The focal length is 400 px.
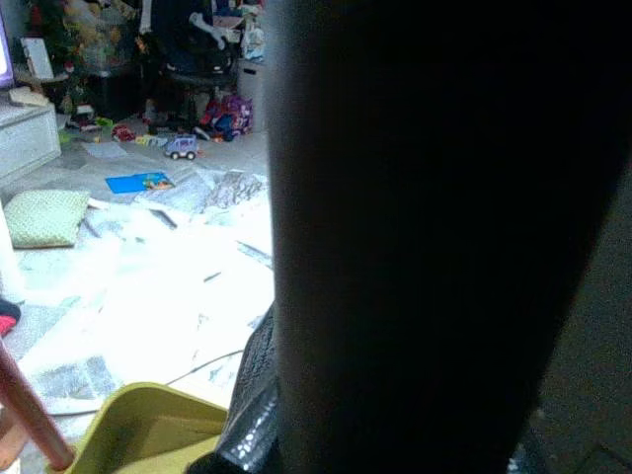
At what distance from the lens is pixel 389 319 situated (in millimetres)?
74

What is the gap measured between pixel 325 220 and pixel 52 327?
4.259 feet

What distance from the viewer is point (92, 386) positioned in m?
0.977

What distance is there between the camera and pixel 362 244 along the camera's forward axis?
0.076 metres

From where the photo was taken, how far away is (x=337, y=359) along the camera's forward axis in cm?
7.3

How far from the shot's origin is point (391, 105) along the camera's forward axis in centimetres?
7.4

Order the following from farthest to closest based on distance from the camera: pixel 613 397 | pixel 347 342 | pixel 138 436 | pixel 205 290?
pixel 205 290, pixel 138 436, pixel 613 397, pixel 347 342

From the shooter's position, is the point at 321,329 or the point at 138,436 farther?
the point at 138,436

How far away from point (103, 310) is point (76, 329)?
3.67 inches

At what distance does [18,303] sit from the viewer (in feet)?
3.835

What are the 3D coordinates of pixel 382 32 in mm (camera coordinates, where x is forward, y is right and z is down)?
(70, 12, -35)

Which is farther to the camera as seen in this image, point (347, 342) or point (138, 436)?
point (138, 436)

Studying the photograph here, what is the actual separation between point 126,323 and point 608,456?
113.7 cm

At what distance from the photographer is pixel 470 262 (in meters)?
0.074

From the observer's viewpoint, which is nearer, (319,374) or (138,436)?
(319,374)

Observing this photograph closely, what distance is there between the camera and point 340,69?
0.073 metres

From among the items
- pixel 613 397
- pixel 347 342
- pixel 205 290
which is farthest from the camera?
pixel 205 290

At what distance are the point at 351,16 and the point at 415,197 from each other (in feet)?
0.111

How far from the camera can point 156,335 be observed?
1.145m

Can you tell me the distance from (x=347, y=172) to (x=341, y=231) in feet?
0.037

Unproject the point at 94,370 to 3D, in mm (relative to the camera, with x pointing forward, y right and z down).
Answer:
(1016, -559, 350)

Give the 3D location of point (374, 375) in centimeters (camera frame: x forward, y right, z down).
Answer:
(7.4, 1.1, 2.6)
